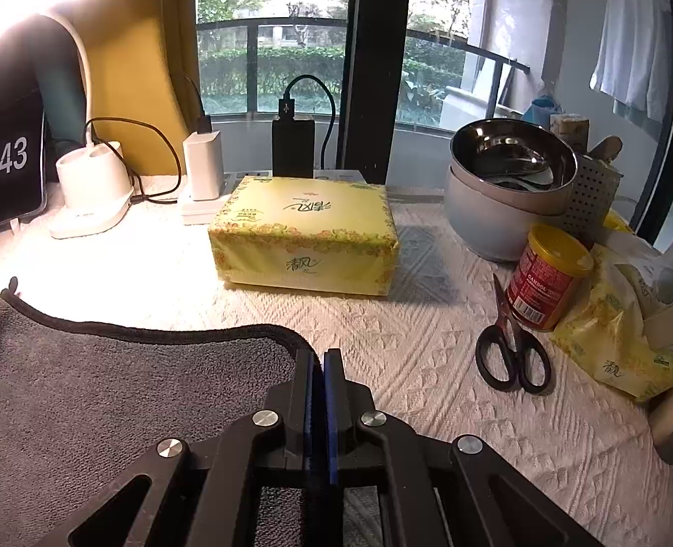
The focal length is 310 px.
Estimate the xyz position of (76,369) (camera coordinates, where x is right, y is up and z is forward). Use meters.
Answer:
(-0.156, -0.059, 0.132)

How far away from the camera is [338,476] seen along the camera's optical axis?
0.209 feet

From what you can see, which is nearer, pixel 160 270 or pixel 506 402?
pixel 506 402

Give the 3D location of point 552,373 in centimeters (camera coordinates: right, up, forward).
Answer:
(15.0, -6.8, 16.8)

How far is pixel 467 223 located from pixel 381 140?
22.4cm

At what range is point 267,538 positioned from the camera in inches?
3.57

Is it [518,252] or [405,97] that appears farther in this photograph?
[405,97]

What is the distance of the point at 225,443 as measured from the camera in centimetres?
6.4

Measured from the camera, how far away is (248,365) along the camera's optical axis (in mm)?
157

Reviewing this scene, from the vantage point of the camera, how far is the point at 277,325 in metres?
0.187

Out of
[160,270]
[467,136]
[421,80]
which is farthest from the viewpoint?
[421,80]

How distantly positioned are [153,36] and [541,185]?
0.375 m

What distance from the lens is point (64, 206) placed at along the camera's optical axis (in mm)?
266

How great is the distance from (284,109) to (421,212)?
0.581ft

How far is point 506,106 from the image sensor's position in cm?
166.4

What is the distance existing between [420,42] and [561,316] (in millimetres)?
2050

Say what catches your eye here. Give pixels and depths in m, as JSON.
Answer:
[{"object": "yellow tissue pack", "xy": [303, 233], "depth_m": 0.185}, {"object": "towel", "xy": [109, 390], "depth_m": 0.128}, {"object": "red can", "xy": [547, 284], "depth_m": 0.179}]

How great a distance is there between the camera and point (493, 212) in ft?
0.712
